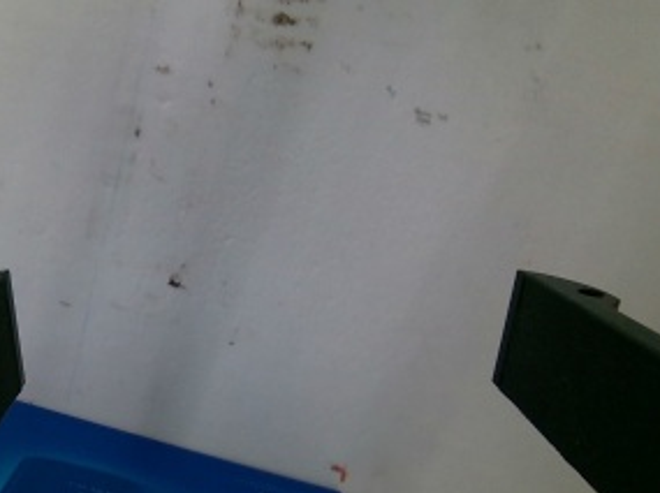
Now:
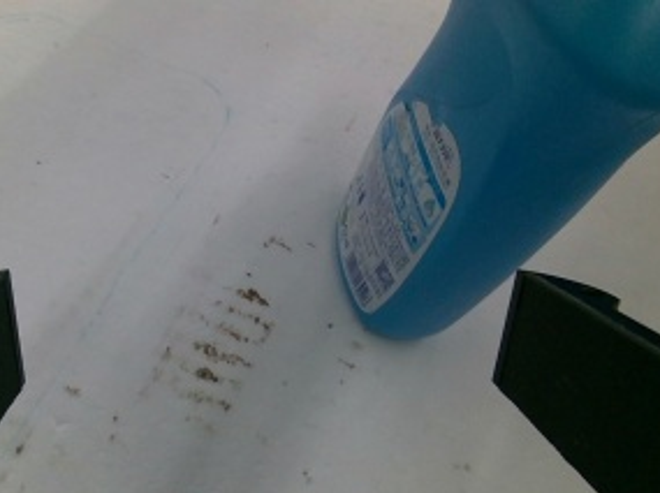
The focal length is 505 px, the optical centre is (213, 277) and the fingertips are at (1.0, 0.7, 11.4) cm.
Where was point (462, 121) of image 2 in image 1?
out of view
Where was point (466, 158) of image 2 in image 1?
out of view
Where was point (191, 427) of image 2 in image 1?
[279, 73]
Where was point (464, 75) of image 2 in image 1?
out of view
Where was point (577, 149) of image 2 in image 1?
out of view
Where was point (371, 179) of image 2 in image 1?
out of view
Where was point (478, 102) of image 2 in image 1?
out of view
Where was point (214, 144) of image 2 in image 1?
out of view
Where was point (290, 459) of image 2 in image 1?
[374, 79]
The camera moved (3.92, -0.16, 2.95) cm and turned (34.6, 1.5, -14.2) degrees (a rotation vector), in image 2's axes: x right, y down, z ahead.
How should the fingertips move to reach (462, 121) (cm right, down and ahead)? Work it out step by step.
Same point in image 1: out of view, so can't triangulate
Depth ≈ 14.5 cm
Right of the camera = (x − centre x) × depth ÷ focal length = (462 − 213) × 14.5 ÷ 505 = 7.1 cm
Down from the camera = (y − centre y) × depth ÷ focal length = (121 − 277) × 14.5 ÷ 505 = -4.5 cm
Offset = (right, down, depth) − fingertips = (7.1, -4.5, 14.5) − (1.0, 0.7, 11.4) = (6.1, -5.2, 3.1) cm
Between the fingers? no
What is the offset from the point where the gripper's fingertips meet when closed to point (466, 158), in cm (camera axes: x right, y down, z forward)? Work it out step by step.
Same point in image 1: out of view, so can't triangulate
Depth ≈ 14.6 cm
Right of the camera = (x − centre x) × depth ÷ focal length = (466 − 213) × 14.6 ÷ 505 = 7.3 cm
Down from the camera = (y − centre y) × depth ÷ focal length = (158 − 277) × 14.6 ÷ 505 = -3.4 cm
Offset = (right, down, depth) − fingertips = (7.3, -3.4, 14.6) − (1.0, 0.7, 11.4) = (6.3, -4.1, 3.2) cm
Between the fingers? no
